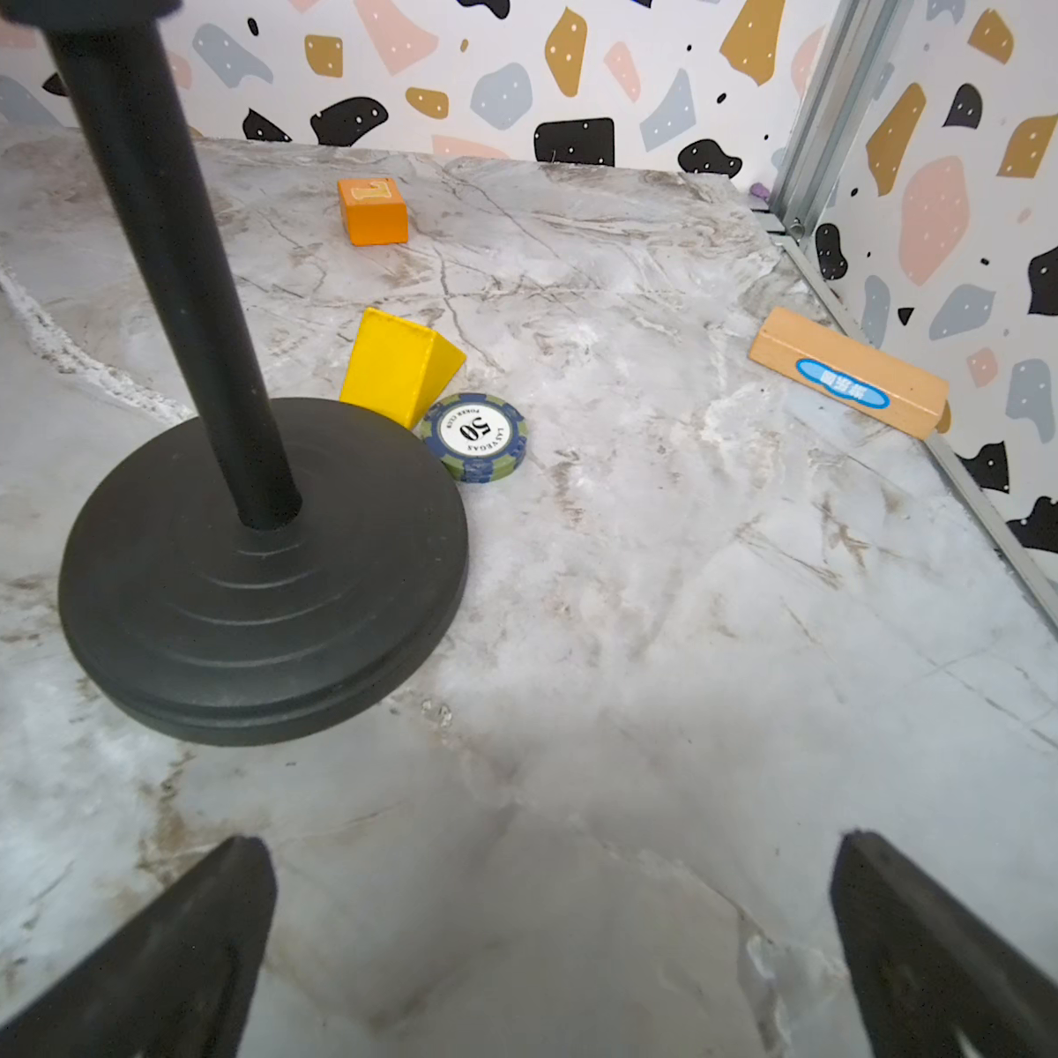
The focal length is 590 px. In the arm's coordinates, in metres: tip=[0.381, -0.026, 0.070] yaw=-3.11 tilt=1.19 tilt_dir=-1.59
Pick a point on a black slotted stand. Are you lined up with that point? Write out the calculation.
Black slotted stand: pixel (260, 585)
Where the gripper would land if lowered straight down: (531, 934)
Gap right in the picture ~ -0.077 m
Gap up in the picture ~ 0.068 m
Picture right, in the arm's axes = (cos(yaw), sin(yaw)) = (cos(-3.11), sin(-3.11)) = (-1.000, -0.032)
Picture up, in the arm's axes = (-sin(yaw), cos(yaw)) = (0.032, -1.000)
Move = gap right * picture right + gap up * picture up = -0.077 * (-1.000, -0.032) + 0.068 * (0.032, -1.000) = (0.079, -0.066) m
Target = tip + move = (0.381, -0.026) + (0.079, -0.066) = (0.460, -0.092) m
Length of the move = sqrt(0.079**2 + (-0.066)**2) = 0.103 m
Lined up (within 0.02 m)? 0.103 >= 0.02, so no
